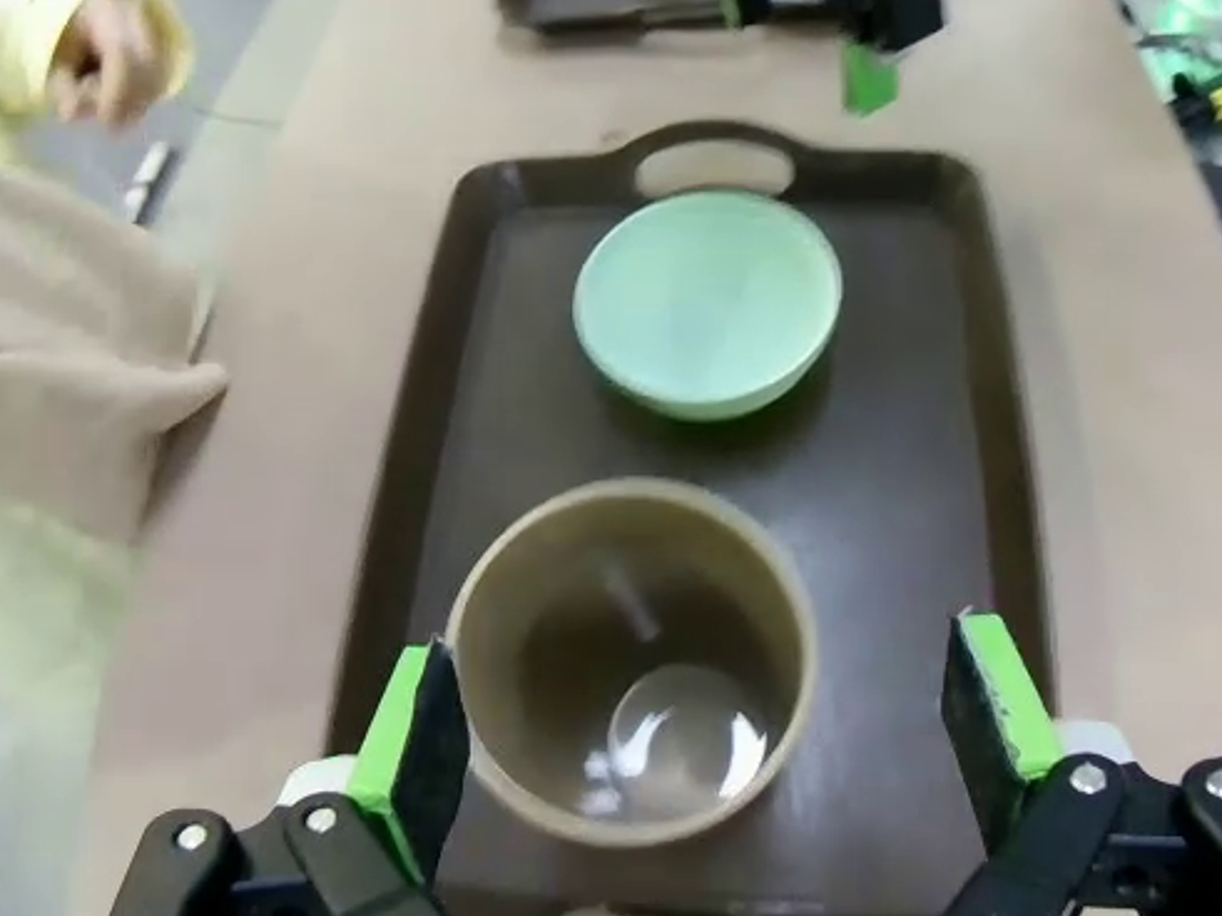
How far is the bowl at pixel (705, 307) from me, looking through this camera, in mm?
389 millimetres
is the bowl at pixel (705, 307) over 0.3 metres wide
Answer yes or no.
no
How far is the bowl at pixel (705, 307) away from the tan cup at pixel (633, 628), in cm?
14.4 centimetres
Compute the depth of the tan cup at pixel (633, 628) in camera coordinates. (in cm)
31.3 centimetres
